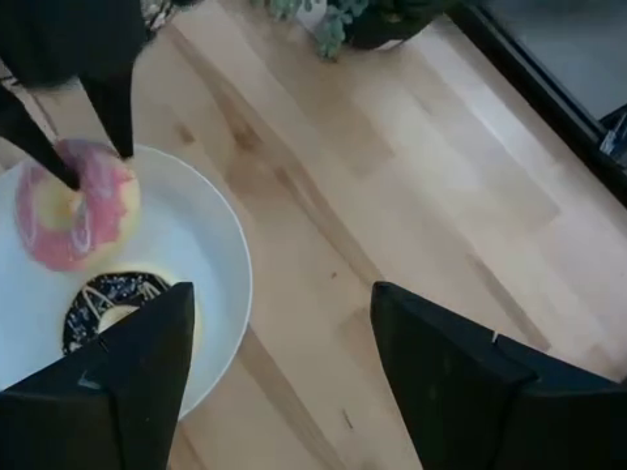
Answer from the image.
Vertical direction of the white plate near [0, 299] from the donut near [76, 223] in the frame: down
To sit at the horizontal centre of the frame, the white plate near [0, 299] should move right.
